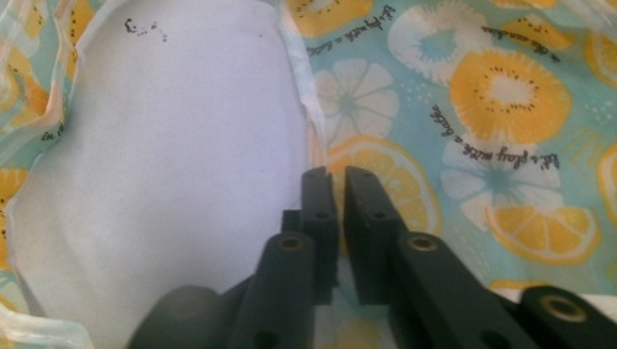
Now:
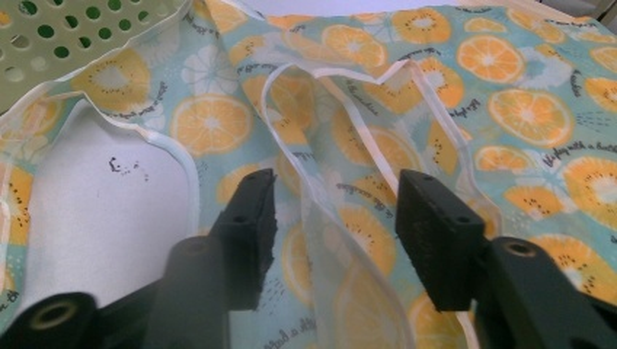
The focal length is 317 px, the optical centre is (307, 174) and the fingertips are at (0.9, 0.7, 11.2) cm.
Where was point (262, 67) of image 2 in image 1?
out of view
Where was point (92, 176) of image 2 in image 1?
[106, 37]
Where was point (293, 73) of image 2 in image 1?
out of view
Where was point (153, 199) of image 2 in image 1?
[172, 60]
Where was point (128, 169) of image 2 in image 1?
[145, 30]
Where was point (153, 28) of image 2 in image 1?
out of view
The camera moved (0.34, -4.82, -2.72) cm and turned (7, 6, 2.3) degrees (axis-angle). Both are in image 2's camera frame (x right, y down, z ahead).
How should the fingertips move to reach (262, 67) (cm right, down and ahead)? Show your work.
In image 1: out of view, so can't triangulate
Depth by eye ≈ 20.5 cm
Right of the camera = (x − centre x) × depth ÷ focal length = (262 − 307) × 20.5 ÷ 317 = -2.9 cm
Down from the camera = (y − centre y) × depth ÷ focal length = (67 − 174) × 20.5 ÷ 317 = -6.9 cm
From the fingertips = (right, down, depth) − fingertips = (-2.9, -6.9, 20.5) − (0.9, 0.7, 11.2) = (-3.8, -7.6, 9.3) cm
Would closing now pinch that exact spot? no
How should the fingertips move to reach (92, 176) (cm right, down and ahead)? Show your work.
In image 1: (106, 37)
Lens distortion: small
Without the rotation = (106, 37) rotated by (-7, -6, -2.3) degrees = (62, 81)
Disparity in y = 81 − 176 = -95 px
Pixels from centre = 81 − 174 = -93 px
Depth = (focal length × move down − pixels from centre × move ahead) ÷ disparity = (317 × (-4.82) − (-93) × (-2.72)) ÷ (-95) = (-1527.94 − 252.96) ÷ (-95) = -1780.9 ÷ (-95) = 18.7 cm
Right of the camera = (x − centre x) × depth ÷ focal length = (92 − 307) × 18.7 ÷ 317 = -12.7 cm
Down from the camera = (y − centre y) × depth ÷ focal length = (176 − 174) × 18.7 ÷ 317 = 0.1 cm
From the fingertips = (right, down, depth) − fingertips = (-12.7, 0.1, 18.7) − (0.9, 0.7, 11.2) = (-13.6, -0.6, 7.5) cm
Would closing now pinch that exact spot? no
